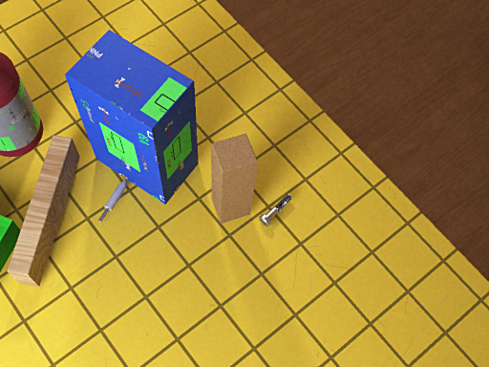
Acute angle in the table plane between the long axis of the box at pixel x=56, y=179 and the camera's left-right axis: 81 degrees
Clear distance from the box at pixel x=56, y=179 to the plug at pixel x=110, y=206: 1.7 inches
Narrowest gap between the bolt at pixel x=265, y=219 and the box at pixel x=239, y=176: 0.4 inches
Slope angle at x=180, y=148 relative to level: 90 degrees
